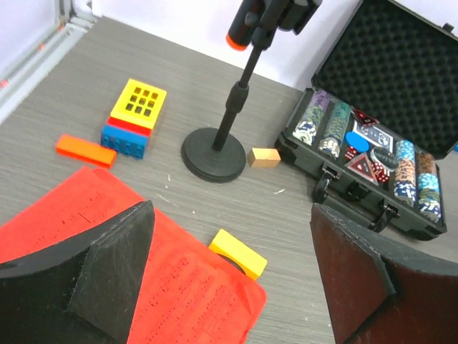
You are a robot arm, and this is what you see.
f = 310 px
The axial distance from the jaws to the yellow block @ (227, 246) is 10 cm.
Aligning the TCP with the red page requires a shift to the left.
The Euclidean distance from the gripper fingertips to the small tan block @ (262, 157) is 39 cm.
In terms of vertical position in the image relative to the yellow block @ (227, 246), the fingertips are further up.
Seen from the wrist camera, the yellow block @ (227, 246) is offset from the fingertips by 1 cm left.
